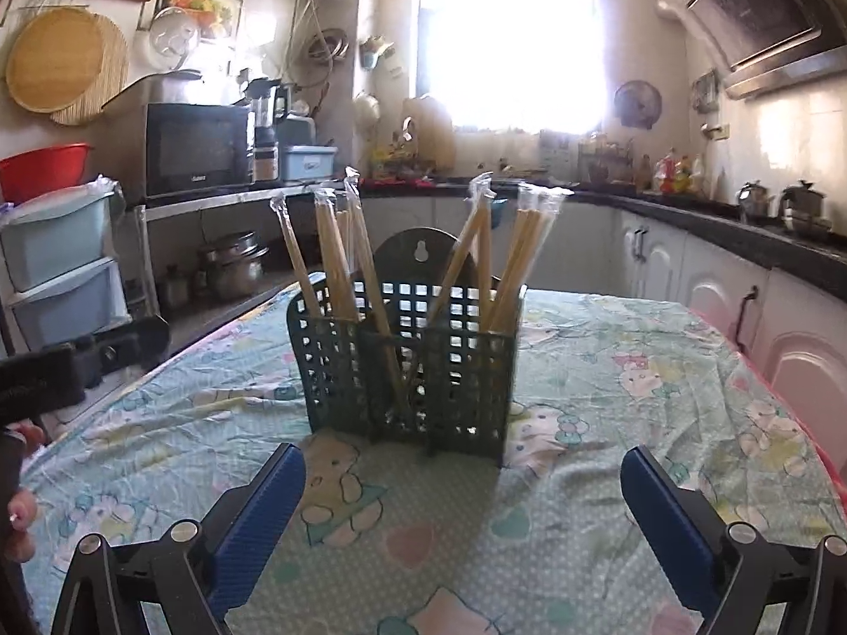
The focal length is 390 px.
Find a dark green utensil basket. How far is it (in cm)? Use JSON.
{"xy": [457, 405], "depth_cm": 28.3}
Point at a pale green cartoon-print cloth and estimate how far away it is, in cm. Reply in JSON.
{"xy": [453, 597], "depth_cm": 18.2}
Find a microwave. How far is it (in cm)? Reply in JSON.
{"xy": [168, 152], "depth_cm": 70.3}
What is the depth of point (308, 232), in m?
1.840
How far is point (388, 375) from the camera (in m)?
0.287
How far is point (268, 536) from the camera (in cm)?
8.0
